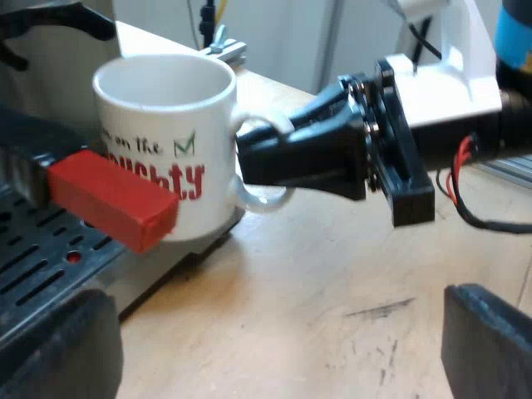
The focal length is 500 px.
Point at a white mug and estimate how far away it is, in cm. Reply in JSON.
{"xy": [172, 116], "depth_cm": 26.4}
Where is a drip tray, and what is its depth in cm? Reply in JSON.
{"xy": [54, 255], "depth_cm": 33.9}
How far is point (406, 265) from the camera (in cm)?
45.6
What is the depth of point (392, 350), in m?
0.380
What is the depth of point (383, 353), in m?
0.377
